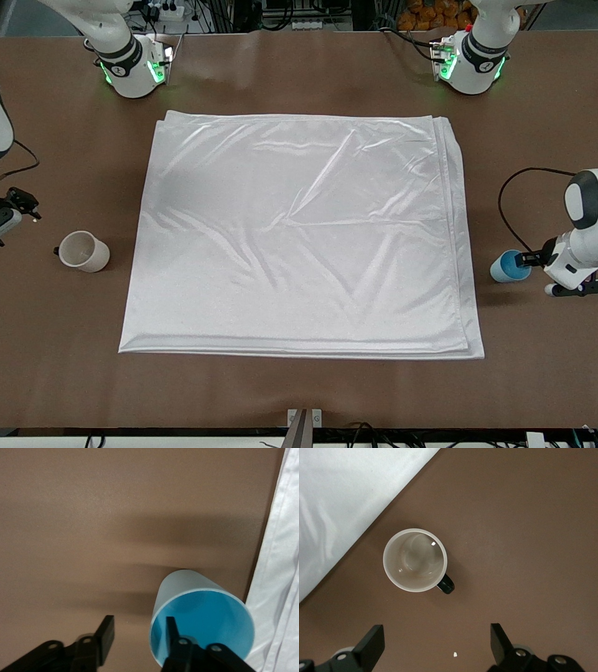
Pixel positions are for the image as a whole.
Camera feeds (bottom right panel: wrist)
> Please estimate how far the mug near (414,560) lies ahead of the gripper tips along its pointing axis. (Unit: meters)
0.194 meters
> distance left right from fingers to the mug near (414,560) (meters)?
left: 0.054 meters
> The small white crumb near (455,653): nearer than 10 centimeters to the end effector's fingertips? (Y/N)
N
